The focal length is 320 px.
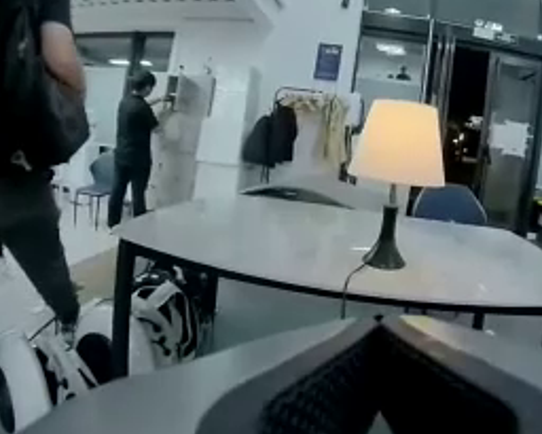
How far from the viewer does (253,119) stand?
3.685 metres

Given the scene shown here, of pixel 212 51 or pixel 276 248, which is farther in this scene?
pixel 212 51

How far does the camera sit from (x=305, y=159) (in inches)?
141.47

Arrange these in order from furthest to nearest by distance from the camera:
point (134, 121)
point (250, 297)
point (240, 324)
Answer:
point (134, 121) > point (250, 297) > point (240, 324)

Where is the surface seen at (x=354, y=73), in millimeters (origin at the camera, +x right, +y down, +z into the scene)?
(917, -1677, 3391)

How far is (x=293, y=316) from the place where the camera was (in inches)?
71.45

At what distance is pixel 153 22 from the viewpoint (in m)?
3.996

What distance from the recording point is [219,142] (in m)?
3.577

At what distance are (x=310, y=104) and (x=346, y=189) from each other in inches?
46.77

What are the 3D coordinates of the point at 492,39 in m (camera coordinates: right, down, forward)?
(2.653, -2.193, 2.912)

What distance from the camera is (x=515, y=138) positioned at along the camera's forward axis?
316.9 cm

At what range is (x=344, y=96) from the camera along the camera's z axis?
130.89 inches

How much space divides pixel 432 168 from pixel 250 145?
3085 millimetres

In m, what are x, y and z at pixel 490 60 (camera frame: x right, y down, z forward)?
(2.676, -1.948, 3.047)

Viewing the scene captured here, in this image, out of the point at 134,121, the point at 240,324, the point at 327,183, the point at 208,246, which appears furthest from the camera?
the point at 134,121

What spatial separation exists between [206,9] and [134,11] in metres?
1.191

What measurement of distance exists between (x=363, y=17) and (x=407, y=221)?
3385mm

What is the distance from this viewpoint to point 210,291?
146.8 cm

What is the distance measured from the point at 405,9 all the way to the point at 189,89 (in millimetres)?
2844

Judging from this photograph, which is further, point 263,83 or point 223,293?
point 263,83

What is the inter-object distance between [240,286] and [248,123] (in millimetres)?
2096

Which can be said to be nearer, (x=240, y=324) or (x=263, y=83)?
(x=240, y=324)

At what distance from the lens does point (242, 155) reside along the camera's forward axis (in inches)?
140.84
